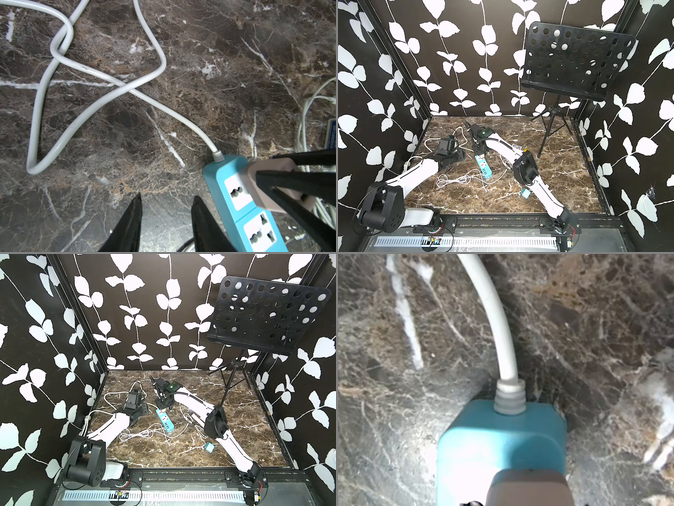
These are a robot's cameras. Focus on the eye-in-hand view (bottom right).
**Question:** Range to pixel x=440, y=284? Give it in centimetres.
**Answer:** 15.0 centimetres

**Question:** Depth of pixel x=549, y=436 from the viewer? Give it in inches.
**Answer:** 5.0 inches

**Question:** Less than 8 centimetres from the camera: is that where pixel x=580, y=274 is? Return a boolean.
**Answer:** false

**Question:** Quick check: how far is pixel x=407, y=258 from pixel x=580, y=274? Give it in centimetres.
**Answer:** 7.7 centimetres

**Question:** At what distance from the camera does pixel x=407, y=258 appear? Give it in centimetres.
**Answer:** 15.1 centimetres

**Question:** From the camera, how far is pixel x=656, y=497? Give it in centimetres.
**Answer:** 15.5 centimetres

